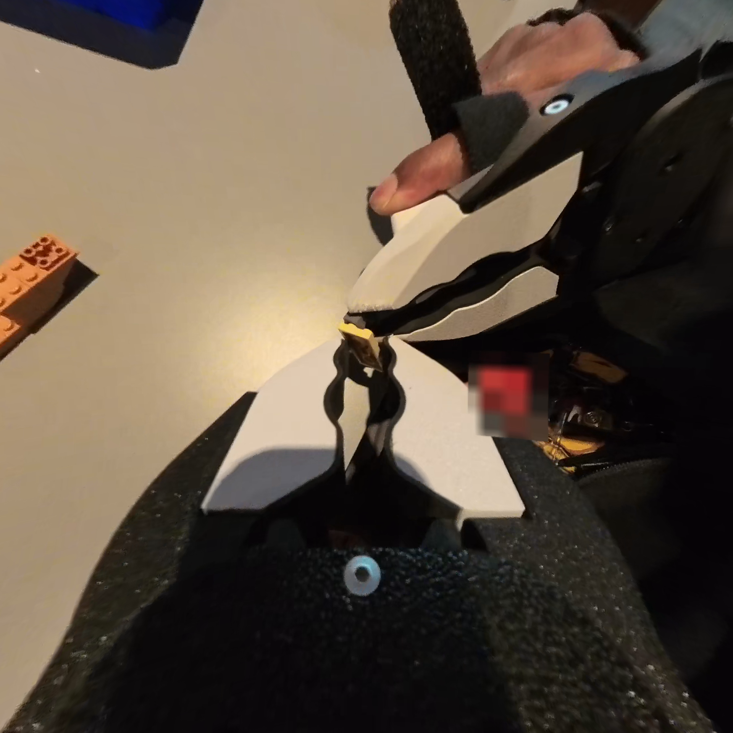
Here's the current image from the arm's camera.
what is distance of the desk near [198, 198] to the camera
(in centimeters)
17.7 centimeters.
Ranking the spot at pixel [620, 36] and the spot at pixel [583, 440] by distance from the camera, which comes out farther?
The spot at pixel [583, 440].
Order the orange bricks near [27, 277] and the spot at pixel [674, 31] by distance to the camera: which is closest?
The orange bricks near [27, 277].
Estimate the distance between the camera and the spot at pixel [565, 524]. (in centimeters)
6.0 centimeters.
